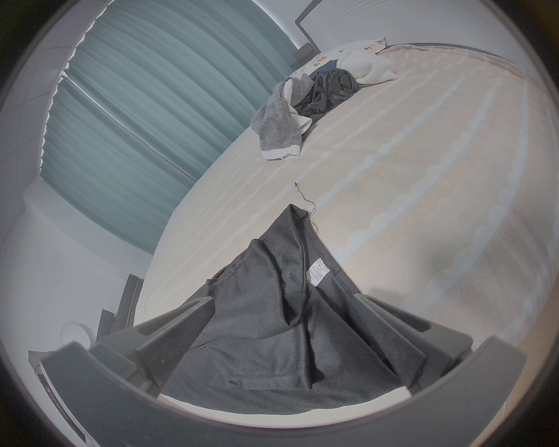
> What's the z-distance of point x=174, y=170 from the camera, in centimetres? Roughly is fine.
141 centimetres
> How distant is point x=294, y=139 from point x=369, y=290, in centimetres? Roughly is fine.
31 centimetres
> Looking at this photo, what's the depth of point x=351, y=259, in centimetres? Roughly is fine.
13 centimetres
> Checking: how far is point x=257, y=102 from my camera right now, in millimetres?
1226 millimetres
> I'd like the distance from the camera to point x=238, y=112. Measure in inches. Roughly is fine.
49 inches
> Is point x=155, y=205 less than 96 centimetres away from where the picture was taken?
No
